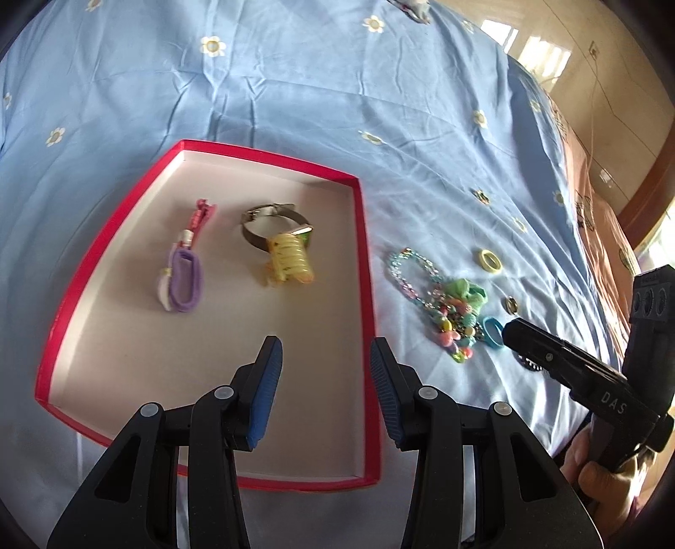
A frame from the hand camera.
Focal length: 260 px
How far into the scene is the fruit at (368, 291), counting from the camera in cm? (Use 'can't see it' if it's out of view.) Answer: can't see it
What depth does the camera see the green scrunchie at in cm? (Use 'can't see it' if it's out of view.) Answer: about 25.0 centimetres
